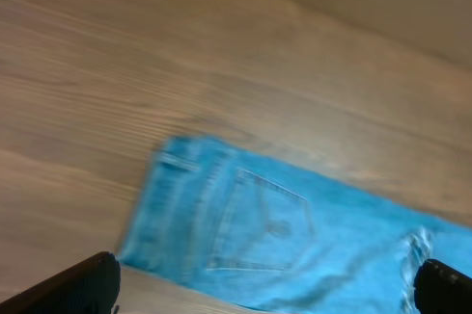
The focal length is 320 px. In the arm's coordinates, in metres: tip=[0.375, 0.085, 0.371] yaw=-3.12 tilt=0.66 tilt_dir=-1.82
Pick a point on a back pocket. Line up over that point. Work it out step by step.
Back pocket: pixel (264, 230)
Going straight down, the gripper lands at: (216, 225)
Error right in the image ≈ 0.073 m
Error up in the image ≈ -0.007 m
Image right, in the arm's axes = (cos(yaw), sin(yaw)) = (cos(-3.12), sin(-3.12)) = (-1.000, -0.022)
Image up, in the arm's axes = (-sin(yaw), cos(yaw)) = (0.022, -1.000)
Move = error right × image right + error up × image up = 0.073 × (-1.000, -0.022) + (-0.007) × (0.022, -1.000) = (-0.073, 0.005) m
Target = tip + move = (0.375, 0.085) + (-0.073, 0.005) = (0.302, 0.090) m
Distance to move = √((-0.073)² + 0.005²) = 0.073 m
Lined up before moving (within 0.02 m)? 0.073 ≥ 0.02, so no
